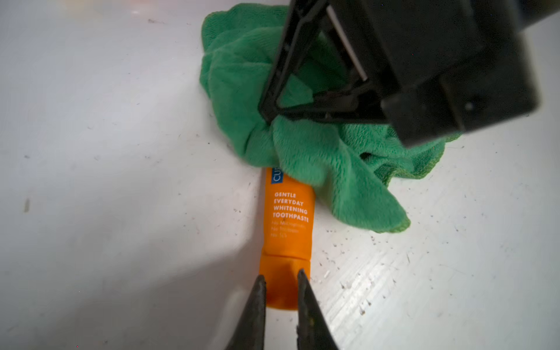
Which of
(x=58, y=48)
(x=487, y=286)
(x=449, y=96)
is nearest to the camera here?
(x=449, y=96)

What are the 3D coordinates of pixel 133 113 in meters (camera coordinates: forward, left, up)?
(0.144, 0.107, 0.041)

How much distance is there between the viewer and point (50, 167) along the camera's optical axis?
125 mm

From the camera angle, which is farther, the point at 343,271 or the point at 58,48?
the point at 58,48

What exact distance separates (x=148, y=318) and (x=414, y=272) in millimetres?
164

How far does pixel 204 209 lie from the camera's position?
0.13 m

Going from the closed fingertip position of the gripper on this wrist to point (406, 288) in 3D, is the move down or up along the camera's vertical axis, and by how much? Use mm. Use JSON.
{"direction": "down", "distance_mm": 20}

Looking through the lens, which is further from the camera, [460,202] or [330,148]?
[460,202]

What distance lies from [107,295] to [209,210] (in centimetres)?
6.7

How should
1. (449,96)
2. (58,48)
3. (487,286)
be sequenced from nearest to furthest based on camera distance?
(449,96) → (487,286) → (58,48)

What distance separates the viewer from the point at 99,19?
170 mm

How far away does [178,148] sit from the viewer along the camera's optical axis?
139 millimetres

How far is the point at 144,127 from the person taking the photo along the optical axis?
0.14 metres

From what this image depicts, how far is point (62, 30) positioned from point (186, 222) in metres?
0.19

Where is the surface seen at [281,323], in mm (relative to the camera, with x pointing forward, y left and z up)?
(113, -2, -82)

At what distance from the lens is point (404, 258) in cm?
13.3

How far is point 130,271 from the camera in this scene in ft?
0.37

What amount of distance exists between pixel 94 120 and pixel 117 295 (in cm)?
11.1

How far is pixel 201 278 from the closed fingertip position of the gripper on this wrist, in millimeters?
51

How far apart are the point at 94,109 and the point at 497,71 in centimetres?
21.2

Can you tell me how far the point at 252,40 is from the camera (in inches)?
5.01

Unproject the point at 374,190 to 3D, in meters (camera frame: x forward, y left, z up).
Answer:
(0.113, -0.055, -0.010)

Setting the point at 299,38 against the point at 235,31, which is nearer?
the point at 299,38

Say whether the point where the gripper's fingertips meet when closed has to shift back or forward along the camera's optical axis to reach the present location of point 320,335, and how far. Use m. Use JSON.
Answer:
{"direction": "back", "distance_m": 0.033}

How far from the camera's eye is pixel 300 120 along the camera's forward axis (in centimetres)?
11.5

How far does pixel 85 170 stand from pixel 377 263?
0.655 ft

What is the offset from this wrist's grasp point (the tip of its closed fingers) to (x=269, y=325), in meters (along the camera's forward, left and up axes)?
(0.017, 0.005, -0.032)
